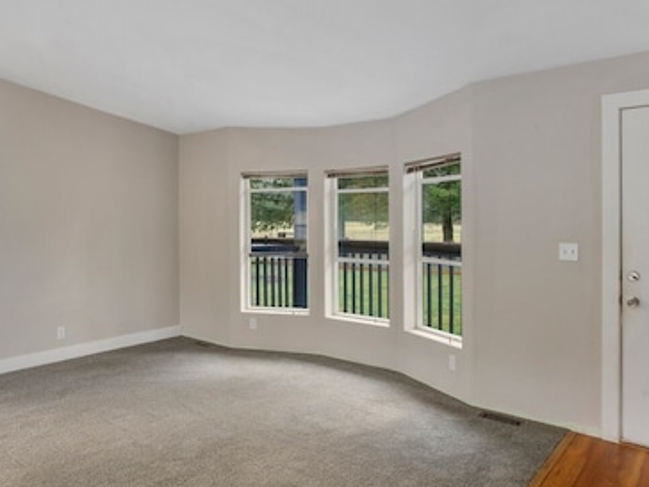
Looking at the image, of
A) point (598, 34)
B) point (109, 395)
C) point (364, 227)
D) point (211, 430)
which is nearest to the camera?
point (598, 34)

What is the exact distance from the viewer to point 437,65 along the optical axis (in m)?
3.27

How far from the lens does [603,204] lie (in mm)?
3087

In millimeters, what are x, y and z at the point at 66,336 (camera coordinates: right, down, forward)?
(-2553, 903, 4889)

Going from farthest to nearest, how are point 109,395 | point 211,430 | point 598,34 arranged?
point 109,395, point 211,430, point 598,34

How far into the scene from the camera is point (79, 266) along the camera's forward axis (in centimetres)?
497

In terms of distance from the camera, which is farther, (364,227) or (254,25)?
(364,227)

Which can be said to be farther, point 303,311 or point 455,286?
point 303,311

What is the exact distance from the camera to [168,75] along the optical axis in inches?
154

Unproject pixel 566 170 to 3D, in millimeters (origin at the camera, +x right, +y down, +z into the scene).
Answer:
(1557, -482, 3215)

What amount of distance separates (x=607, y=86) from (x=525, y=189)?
0.78 metres

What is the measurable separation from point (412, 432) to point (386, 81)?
2.43m

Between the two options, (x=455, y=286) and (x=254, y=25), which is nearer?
(x=254, y=25)

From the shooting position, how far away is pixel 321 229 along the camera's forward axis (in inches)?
196

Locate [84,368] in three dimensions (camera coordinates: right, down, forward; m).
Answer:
(-2.22, 1.14, 4.59)

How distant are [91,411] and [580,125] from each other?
3845mm

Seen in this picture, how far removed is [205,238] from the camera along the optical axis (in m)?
5.55

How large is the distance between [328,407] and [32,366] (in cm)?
290

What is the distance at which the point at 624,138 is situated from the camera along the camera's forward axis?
3013mm

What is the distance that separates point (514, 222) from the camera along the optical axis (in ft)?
11.2

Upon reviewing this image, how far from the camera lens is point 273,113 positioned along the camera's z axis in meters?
4.60

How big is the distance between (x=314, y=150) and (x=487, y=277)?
7.32 ft

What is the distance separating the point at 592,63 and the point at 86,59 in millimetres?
3611
